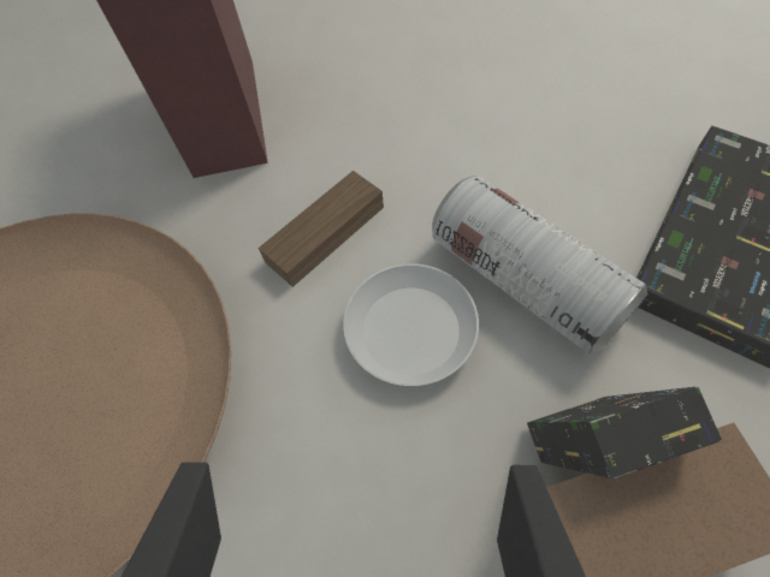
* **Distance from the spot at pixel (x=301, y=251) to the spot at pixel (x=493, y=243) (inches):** 5.1
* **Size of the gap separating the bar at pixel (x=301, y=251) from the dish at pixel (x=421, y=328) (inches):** 1.6
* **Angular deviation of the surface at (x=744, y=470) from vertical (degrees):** 90
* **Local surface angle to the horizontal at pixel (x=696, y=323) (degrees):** 90
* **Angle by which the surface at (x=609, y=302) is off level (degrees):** 20
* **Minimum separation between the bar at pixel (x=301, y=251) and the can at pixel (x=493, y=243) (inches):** 2.0
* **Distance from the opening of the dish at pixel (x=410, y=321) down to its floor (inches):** 0.5
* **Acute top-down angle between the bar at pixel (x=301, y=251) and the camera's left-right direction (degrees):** 47
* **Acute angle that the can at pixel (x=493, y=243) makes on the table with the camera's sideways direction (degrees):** 44
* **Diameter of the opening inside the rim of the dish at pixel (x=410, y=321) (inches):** 3.3
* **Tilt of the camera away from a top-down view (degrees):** 29
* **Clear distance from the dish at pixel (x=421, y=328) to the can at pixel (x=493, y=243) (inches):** 0.5
